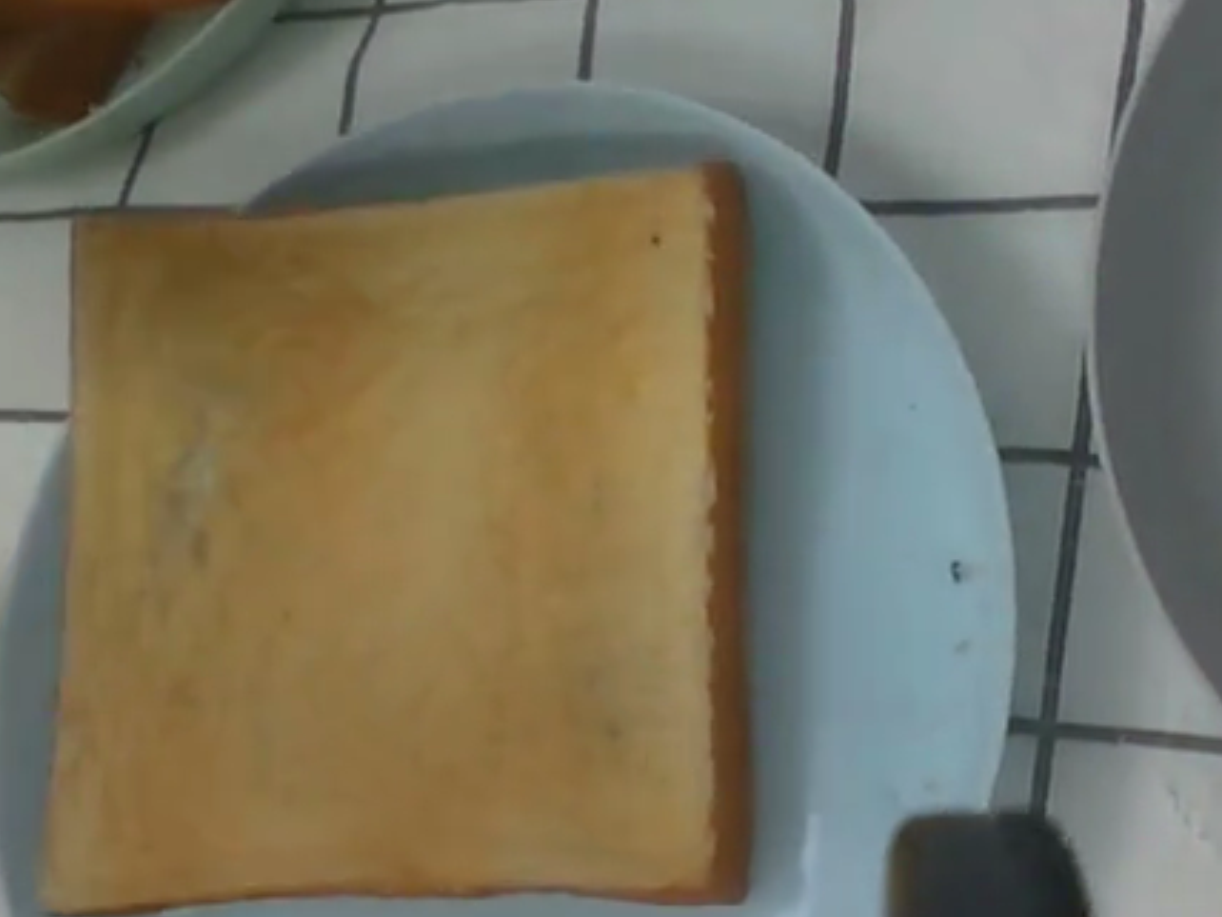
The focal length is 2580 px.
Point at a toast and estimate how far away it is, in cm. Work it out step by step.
Pixel: (412, 395)
Edge pixels: (392, 206), (395, 894)
Size in the image = √((395 - 392)² + (894 - 206)²) = 688 px
True size ≈ 11.2 cm
Distance from the camera = focal length × true size / size in the image = 2580 × 11.2 / 688 = 42.0 cm
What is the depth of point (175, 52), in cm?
49.9
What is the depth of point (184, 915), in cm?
44.5
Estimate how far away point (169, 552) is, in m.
0.434
